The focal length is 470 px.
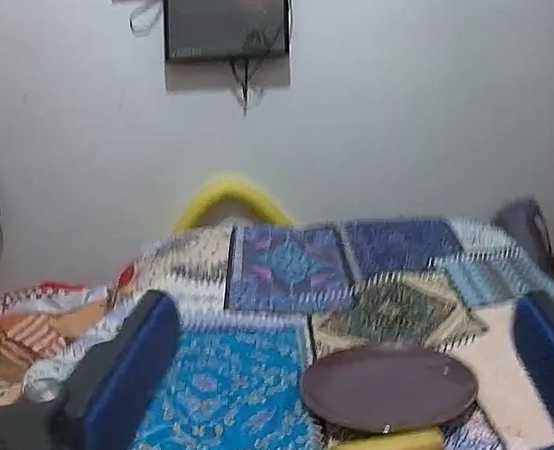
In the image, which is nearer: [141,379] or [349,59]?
[141,379]

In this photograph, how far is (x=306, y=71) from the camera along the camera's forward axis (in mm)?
1480

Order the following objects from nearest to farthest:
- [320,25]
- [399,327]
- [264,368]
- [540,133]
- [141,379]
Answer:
[141,379]
[264,368]
[399,327]
[320,25]
[540,133]

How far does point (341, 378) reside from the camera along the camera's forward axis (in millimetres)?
525

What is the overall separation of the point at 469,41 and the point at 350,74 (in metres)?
0.48

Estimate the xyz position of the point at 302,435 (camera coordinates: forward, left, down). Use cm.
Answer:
(43.6, -1.9, 21.4)

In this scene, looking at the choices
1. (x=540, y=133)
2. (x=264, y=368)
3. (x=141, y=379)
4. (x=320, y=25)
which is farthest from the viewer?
(x=540, y=133)

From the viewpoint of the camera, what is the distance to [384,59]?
1.49 meters

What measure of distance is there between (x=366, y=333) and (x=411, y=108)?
44.66 inches

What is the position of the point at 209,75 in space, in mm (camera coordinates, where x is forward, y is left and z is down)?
(1459, 230, -482)

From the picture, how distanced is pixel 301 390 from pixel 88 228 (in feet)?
4.31

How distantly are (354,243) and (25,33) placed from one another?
1.33m

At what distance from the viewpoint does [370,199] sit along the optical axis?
164.7 cm

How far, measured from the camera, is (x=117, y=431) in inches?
3.16

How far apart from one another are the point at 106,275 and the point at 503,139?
160.1 cm

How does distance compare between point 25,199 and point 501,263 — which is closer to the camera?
point 501,263

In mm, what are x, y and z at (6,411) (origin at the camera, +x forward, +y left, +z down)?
(71, 51, 36)

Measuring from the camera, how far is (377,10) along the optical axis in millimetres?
1428

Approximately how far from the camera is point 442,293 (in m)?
0.69

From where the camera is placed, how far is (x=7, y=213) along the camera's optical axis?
5.029 feet

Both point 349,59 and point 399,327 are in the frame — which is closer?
point 399,327

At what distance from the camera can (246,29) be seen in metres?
1.34

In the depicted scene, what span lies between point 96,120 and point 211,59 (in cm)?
45.0
